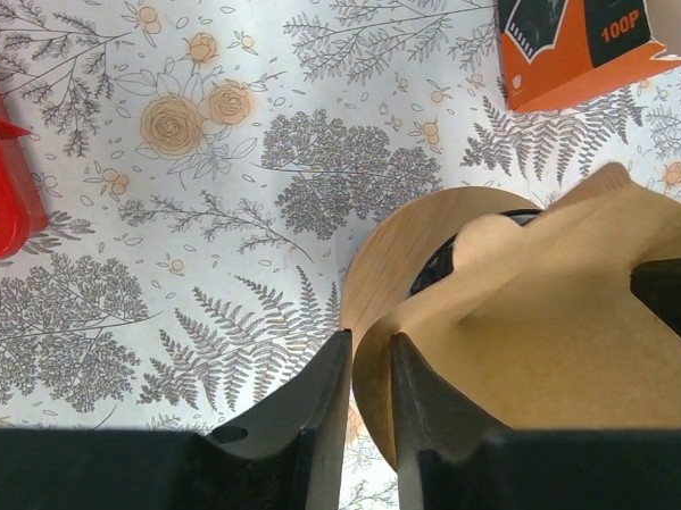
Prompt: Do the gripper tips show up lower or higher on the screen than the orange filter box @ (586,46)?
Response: The gripper tips are lower in the frame.

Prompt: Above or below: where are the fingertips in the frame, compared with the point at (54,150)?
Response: In the frame, the fingertips are below the point at (54,150).

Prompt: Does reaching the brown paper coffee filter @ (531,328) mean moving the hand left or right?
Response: For the brown paper coffee filter @ (531,328), it's right.

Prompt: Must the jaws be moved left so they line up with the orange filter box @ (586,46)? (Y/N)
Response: N

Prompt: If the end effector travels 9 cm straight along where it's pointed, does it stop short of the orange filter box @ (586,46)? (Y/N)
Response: Y

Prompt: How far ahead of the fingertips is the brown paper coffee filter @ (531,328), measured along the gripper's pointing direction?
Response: 0.018 m along the approach axis.

